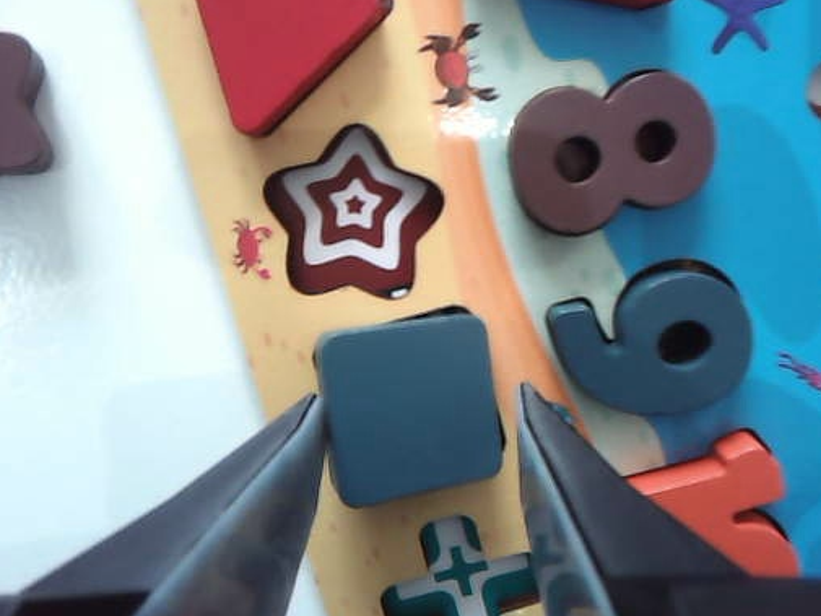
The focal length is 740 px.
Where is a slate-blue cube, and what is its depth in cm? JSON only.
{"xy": [408, 382], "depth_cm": 12.7}
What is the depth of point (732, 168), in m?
0.151
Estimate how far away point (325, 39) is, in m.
0.138
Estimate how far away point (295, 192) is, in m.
0.152
